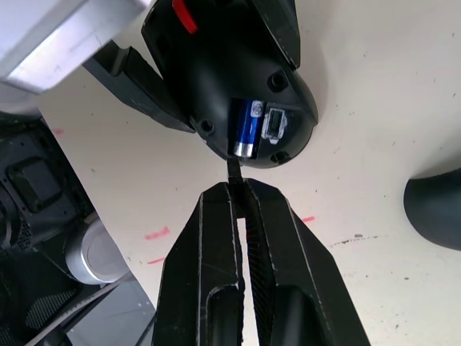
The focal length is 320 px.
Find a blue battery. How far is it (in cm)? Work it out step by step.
Pixel: (251, 110)
Edge pixels: (237, 126), (259, 130)
Size in pixels = sqrt((259 - 237)**2 + (130 - 126)**2) = 22 px
Real size ~ 1.0 cm
Depth = focal length * real size / size in pixels = 320 * 1.0 / 22 = 14.5 cm
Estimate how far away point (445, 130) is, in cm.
15.5
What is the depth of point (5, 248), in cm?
34.9
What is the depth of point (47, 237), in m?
0.38
